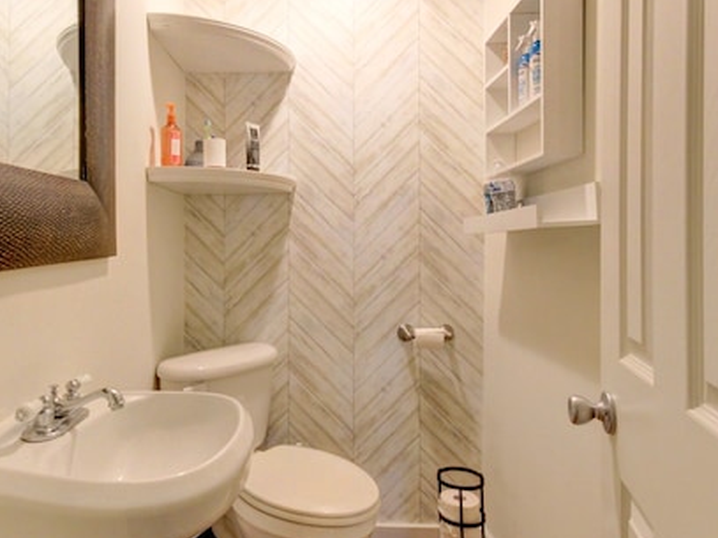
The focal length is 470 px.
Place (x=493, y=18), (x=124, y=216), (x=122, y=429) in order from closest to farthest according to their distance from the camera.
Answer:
(x=122, y=429), (x=124, y=216), (x=493, y=18)

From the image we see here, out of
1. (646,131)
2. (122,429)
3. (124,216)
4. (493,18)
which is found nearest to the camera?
(646,131)

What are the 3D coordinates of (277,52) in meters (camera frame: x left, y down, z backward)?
(0.30, -0.78, -1.67)

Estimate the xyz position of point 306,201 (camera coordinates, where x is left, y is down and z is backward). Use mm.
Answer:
(219, -269, -1879)

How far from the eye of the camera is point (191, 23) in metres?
1.49

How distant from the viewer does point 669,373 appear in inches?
24.2

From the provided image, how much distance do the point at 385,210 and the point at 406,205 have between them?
87 millimetres

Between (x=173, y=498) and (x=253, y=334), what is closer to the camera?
(x=173, y=498)

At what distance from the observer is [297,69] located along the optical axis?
6.15ft

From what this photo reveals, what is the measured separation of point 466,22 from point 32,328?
183 cm

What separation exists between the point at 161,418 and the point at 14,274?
18.1 inches

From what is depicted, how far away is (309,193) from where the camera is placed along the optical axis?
1881 mm

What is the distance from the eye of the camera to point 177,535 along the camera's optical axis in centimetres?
72

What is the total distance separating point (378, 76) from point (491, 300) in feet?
3.23

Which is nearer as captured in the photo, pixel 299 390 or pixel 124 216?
pixel 124 216

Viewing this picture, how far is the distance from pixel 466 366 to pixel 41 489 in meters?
1.54

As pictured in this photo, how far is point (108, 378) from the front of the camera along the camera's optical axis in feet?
4.03

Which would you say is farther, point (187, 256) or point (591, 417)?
point (187, 256)

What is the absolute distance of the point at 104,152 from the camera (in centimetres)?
114

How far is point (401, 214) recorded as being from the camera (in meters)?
1.90

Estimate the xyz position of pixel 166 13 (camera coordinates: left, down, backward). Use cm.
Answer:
(63, -83, -149)

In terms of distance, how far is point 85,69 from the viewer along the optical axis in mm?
1068

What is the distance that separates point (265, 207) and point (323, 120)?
1.36 ft
